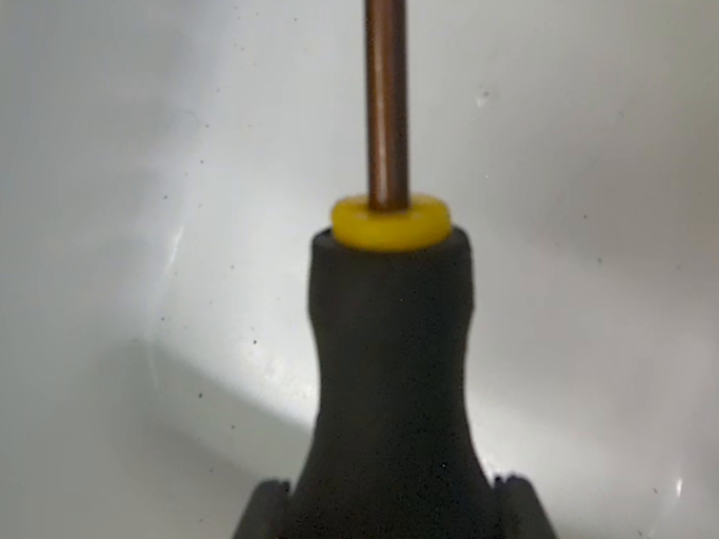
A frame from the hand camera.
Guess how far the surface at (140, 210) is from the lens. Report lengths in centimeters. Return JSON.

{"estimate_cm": 17}

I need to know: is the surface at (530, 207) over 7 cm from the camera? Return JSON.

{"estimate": true}

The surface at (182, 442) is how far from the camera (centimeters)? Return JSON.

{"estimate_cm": 19}

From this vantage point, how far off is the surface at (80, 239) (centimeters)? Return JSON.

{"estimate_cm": 16}

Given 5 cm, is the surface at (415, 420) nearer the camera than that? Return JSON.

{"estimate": false}

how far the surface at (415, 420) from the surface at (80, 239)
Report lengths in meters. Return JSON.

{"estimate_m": 0.10}

